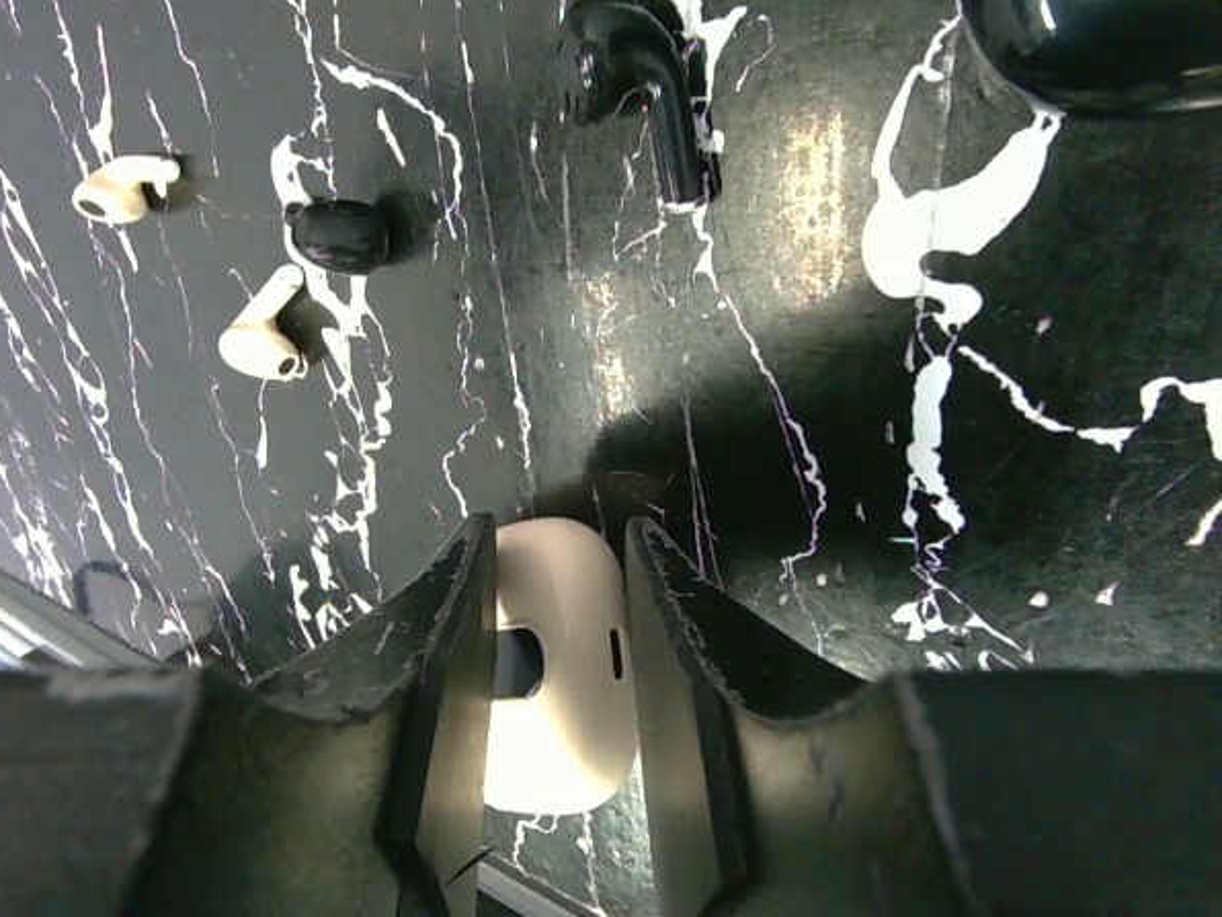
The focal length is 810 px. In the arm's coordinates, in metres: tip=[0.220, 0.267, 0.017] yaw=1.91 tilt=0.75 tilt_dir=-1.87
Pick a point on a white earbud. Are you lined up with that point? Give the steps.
White earbud: at (253, 347)
Spot straight below the gripper: (564, 537)
Gap right in the picture ≈ -0.091 m
Gap up in the picture ≈ 0.019 m
Picture right, in the arm's axes = (cos(yaw), sin(yaw)) = (cos(1.91), sin(1.91)) = (-0.333, 0.943)
Picture up, in the arm's axes = (-sin(yaw), cos(yaw)) = (-0.943, -0.333)
Move = gap right * picture right + gap up * picture up = -0.091 * (-0.333, 0.943) + 0.019 * (-0.943, -0.333) = (0.012, -0.092) m
Target = tip + move = (0.220, 0.267) + (0.012, -0.092) = (0.232, 0.175) m
Distance to move = sqrt(0.012^2 + (-0.092)^2) = 0.093 m
Lined up (within 0.02 m)? 0.093 >= 0.02, so no
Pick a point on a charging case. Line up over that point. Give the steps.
Charging case: at (562, 743)
Spot straight below the gripper: (564, 537)
Gap right in the picture ≈ 0.016 m
Gap up in the picture ≈ -0.025 m
Picture right, in the arm's axes = (cos(yaw), sin(yaw)) = (cos(1.91), sin(1.91)) = (-0.333, 0.943)
Picture up, in the arm's axes = (-sin(yaw), cos(yaw)) = (-0.943, -0.333)
Move = gap right * picture right + gap up * picture up = 0.016 * (-0.333, 0.943) + (-0.025) * (-0.943, -0.333) = (0.018, 0.023) m
Target = tip + move = (0.220, 0.267) + (0.018, 0.023) = (0.238, 0.290) m
Distance to move = sqrt(0.018^2 + 0.023^2) = 0.029 m
Lined up already (within 0.02 m)? 0.029 >= 0.02, so no
